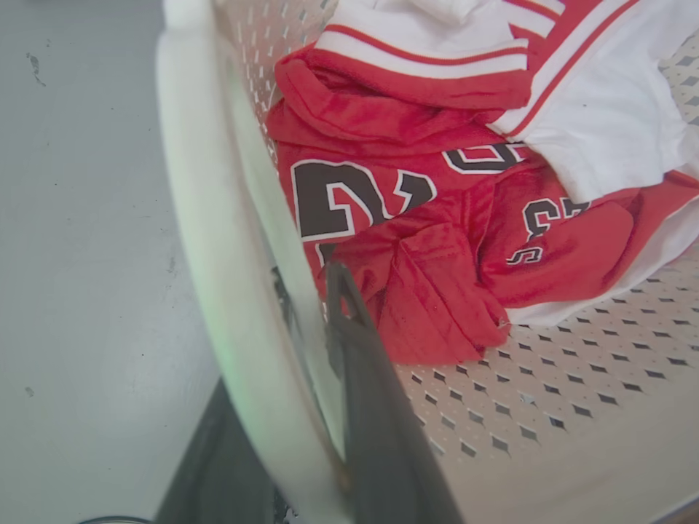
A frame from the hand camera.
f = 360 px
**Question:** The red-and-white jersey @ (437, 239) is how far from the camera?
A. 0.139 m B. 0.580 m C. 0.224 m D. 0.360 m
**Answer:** C

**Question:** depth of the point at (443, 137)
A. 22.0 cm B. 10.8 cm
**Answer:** A

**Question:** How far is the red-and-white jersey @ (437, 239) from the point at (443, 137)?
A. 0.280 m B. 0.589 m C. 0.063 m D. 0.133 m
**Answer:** C

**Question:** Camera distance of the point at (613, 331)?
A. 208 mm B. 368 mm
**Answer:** A

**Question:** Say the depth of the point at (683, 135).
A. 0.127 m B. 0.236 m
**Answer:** B

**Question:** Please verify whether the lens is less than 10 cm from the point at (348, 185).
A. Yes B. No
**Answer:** B

